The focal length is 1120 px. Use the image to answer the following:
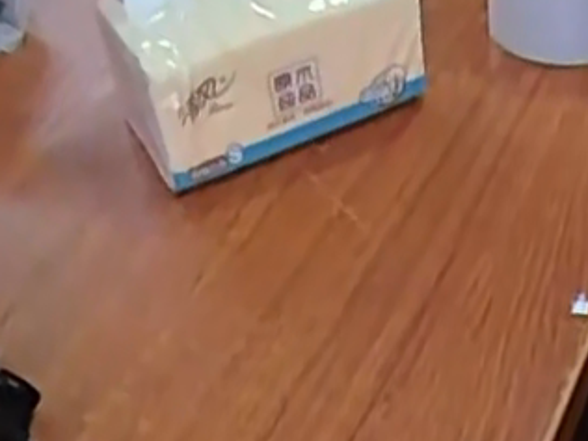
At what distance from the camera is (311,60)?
501mm

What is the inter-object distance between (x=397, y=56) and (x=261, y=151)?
0.254 ft

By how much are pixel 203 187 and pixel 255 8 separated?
3.36 inches

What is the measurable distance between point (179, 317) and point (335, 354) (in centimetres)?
6.8

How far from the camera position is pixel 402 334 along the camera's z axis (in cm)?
43.8

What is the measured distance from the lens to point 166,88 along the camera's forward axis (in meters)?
0.48

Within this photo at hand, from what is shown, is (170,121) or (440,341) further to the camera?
(170,121)

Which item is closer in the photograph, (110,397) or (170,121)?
(110,397)

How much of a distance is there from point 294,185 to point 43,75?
0.18 m

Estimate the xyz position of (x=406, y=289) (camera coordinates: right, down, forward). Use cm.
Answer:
(4.5, 2.8, 45.5)

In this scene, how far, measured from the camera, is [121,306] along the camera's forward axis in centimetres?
46.9

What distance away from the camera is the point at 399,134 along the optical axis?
530 millimetres

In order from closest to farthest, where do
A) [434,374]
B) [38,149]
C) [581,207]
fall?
[434,374], [581,207], [38,149]

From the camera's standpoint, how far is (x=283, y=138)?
52.0 cm

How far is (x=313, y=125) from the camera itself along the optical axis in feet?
1.72

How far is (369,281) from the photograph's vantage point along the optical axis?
46.4 cm

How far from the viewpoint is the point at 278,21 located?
1.620 feet

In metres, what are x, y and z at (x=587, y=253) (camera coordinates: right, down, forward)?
(0.118, 0.013, 0.454)

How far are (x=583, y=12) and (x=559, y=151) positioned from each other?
84 mm

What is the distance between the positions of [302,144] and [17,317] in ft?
0.50

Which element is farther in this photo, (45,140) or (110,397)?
(45,140)

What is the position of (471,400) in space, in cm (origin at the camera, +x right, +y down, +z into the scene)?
(6.4, 6.5, 40.9)

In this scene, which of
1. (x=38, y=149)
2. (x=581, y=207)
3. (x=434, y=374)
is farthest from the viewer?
(x=38, y=149)
